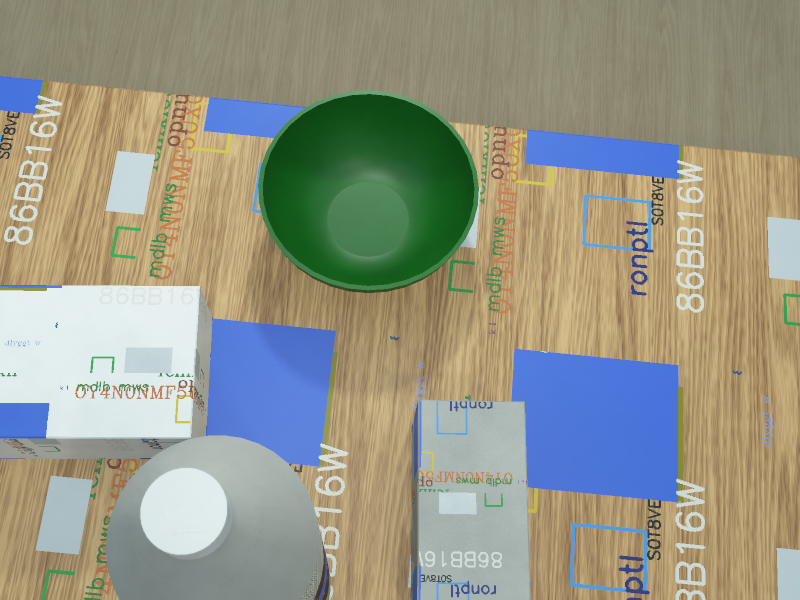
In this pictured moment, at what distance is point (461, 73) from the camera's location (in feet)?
5.229

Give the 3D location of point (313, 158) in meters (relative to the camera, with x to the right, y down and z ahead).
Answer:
(-0.060, -0.099, 0.739)

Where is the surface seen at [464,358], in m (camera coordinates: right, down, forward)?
(0.044, 0.040, 0.716)

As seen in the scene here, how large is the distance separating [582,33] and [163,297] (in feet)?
3.727

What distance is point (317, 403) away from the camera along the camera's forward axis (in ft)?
2.301

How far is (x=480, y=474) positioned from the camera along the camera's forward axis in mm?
612

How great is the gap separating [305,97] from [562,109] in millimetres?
383

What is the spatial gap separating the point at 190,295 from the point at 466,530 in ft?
0.727

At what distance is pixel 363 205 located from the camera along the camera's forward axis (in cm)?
74.7

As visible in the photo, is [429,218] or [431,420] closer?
[431,420]

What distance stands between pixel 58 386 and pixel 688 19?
4.251 ft

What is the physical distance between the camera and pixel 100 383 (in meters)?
0.635

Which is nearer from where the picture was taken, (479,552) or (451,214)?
(479,552)

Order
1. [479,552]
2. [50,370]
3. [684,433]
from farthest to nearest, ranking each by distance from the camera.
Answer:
1. [684,433]
2. [50,370]
3. [479,552]

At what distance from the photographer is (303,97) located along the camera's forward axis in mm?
1569

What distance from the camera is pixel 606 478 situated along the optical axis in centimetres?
69.2

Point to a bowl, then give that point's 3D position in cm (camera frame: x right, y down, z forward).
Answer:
(368, 191), at (-2.2, -7.7, 75.0)

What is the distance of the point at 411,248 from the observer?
73.5 centimetres
